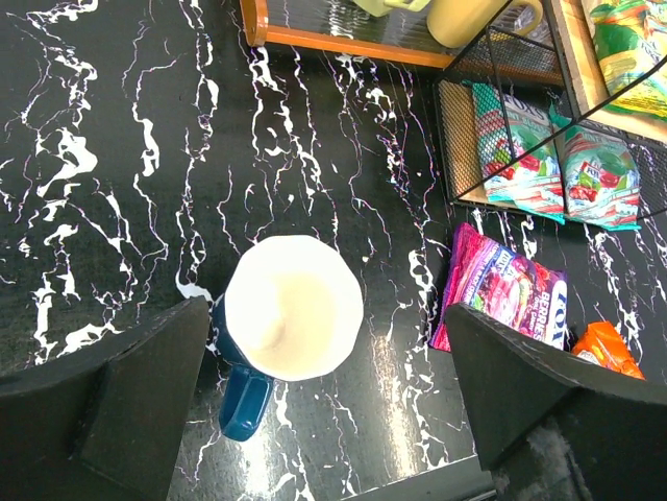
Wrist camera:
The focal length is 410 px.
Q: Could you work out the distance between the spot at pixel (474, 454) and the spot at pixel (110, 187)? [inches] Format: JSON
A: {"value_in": 15.6}
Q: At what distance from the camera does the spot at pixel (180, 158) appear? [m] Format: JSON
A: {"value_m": 0.342}
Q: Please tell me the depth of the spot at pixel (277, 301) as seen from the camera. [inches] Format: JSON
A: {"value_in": 12.0}
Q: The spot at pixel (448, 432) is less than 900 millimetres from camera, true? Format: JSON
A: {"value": true}
